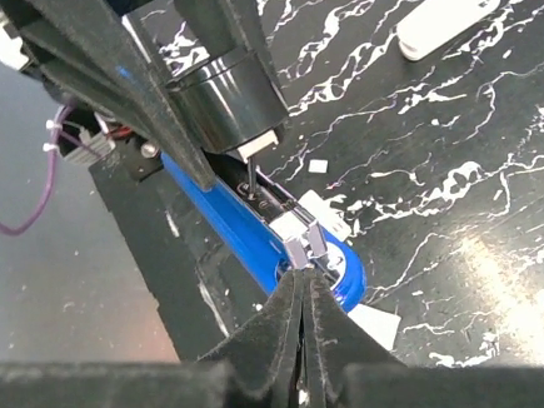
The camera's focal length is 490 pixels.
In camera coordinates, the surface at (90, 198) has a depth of 56.9 cm.
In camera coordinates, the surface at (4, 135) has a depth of 63.5 cm.
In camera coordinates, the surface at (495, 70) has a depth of 45.7 cm.
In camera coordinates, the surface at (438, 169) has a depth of 45.2 cm.
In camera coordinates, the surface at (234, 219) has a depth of 21.3 cm.
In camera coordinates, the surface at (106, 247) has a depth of 54.6 cm.
